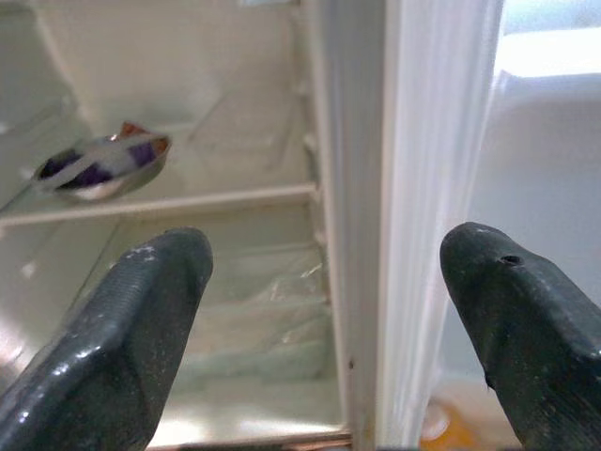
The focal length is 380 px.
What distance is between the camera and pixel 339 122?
257 millimetres

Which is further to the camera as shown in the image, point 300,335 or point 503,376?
point 300,335

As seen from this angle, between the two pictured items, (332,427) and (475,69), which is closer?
(475,69)

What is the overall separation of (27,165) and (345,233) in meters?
0.456

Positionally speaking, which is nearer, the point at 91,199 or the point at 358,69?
the point at 358,69

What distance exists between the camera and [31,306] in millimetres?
494

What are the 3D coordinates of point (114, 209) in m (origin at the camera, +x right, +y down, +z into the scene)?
(-0.211, -0.019, 0.427)

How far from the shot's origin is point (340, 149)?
0.268 metres

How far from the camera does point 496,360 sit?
0.078 m

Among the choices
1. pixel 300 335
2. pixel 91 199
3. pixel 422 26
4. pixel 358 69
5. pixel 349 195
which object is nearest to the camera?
pixel 422 26

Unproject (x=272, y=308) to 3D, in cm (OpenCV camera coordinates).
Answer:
(-4.2, 11.9, 55.3)

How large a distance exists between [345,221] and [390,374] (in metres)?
0.119

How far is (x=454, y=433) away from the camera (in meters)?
0.426

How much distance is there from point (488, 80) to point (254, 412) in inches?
25.07

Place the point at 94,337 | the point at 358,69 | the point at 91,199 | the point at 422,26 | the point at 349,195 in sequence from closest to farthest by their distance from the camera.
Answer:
the point at 94,337, the point at 422,26, the point at 358,69, the point at 349,195, the point at 91,199

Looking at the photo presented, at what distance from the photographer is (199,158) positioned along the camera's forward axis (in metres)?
0.457

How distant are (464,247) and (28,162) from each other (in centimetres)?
59.0

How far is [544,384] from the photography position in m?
0.065

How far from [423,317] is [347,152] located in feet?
0.395

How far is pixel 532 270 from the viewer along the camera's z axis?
0.071 metres

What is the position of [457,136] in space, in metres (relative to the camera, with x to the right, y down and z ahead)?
(0.063, -0.036, 0.153)

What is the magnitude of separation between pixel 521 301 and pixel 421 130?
0.330ft

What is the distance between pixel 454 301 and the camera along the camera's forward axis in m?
0.097
